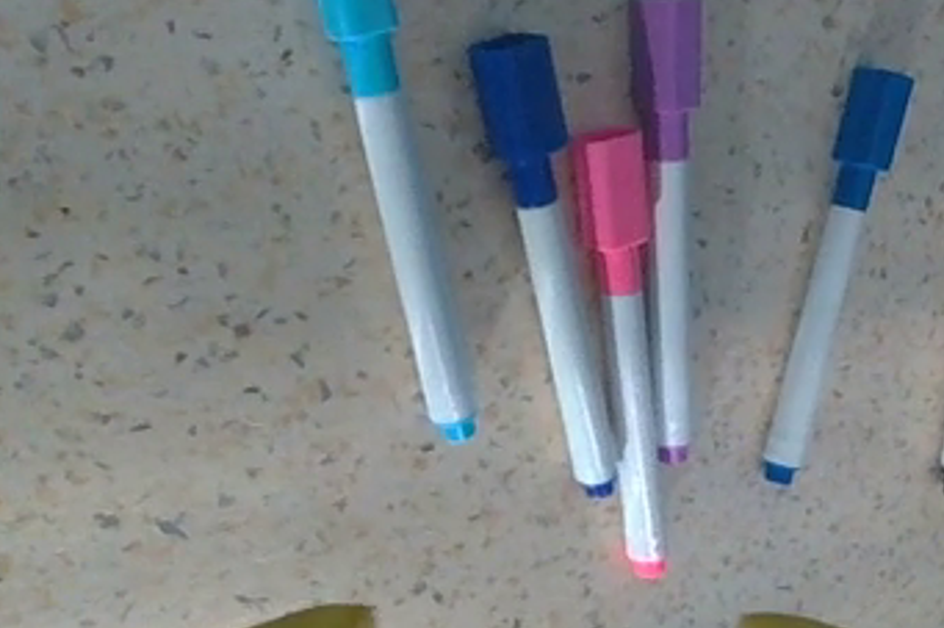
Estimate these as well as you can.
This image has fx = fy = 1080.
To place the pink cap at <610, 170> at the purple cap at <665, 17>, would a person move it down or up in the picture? Up
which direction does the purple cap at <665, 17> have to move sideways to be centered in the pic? Left
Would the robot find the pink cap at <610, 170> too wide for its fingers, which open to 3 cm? No
